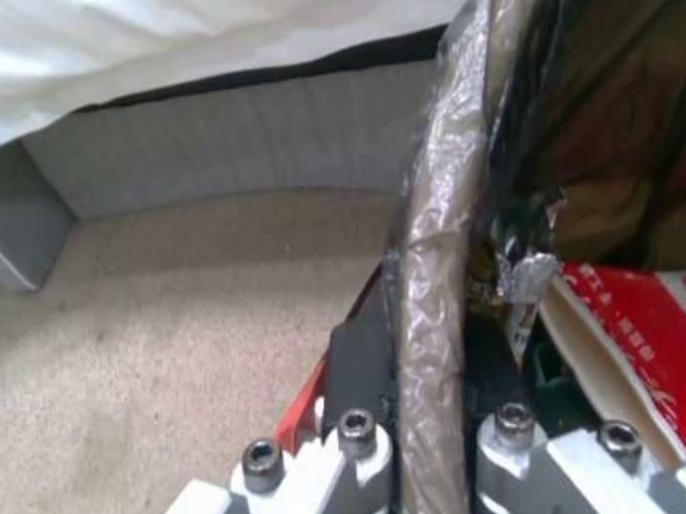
more distant of pixel (35, 103) / pixel (179, 371) = pixel (179, 371)
measured depth of pixel (173, 370) (centimetres) = 48.4
more distant of pixel (164, 466) / pixel (324, 252) = pixel (324, 252)
more distant of pixel (125, 83) / pixel (12, 383) = pixel (12, 383)
